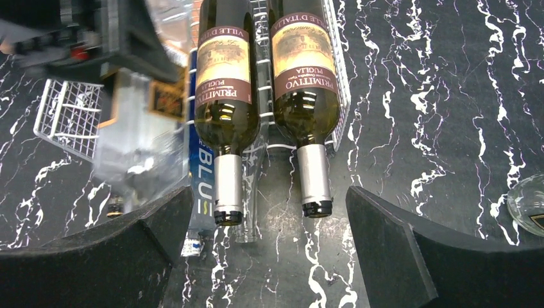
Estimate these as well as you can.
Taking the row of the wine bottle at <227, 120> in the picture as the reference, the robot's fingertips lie below it.
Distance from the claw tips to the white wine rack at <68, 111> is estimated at 36 cm.
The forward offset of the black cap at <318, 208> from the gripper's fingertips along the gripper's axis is 5 cm.
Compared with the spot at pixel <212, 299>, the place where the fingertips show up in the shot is higher.
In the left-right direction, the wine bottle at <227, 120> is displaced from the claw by 4 cm left.
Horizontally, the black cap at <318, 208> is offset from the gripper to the right.
